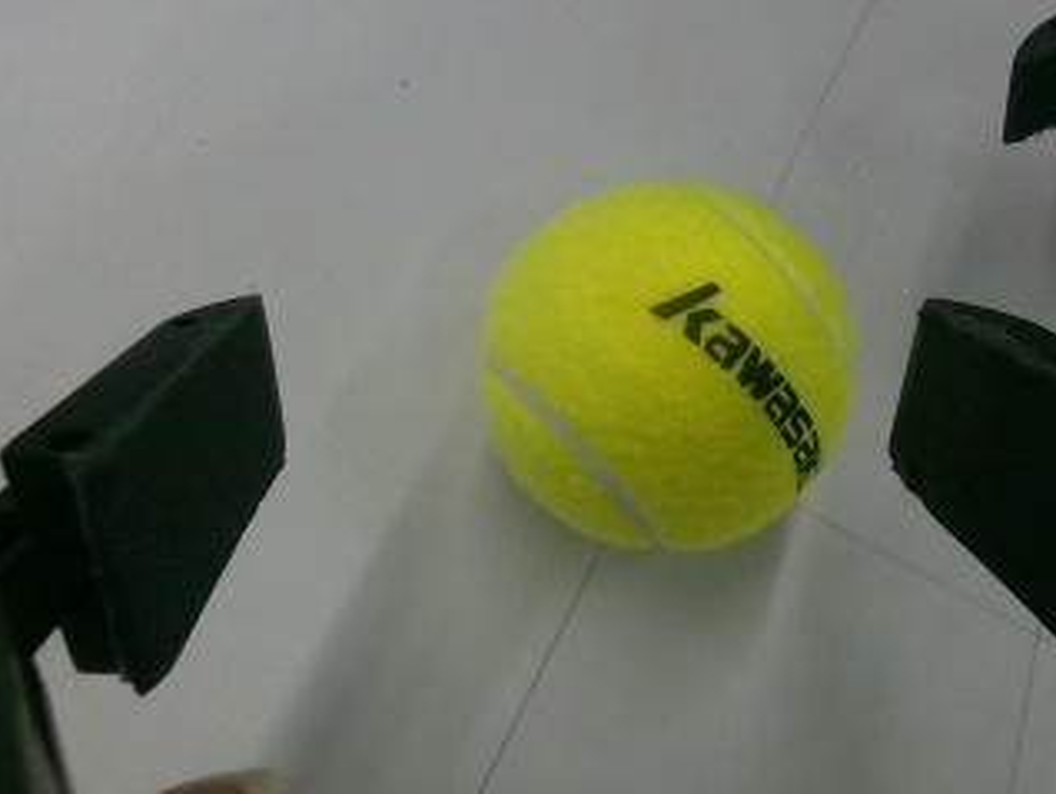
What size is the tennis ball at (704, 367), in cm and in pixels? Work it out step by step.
Actual size ≈ 6.0 cm
Edges: (483, 367), (848, 367)
Size in pixels = 848 - 483 = 365 px
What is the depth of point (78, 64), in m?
0.19
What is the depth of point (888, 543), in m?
0.16
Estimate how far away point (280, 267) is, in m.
0.17
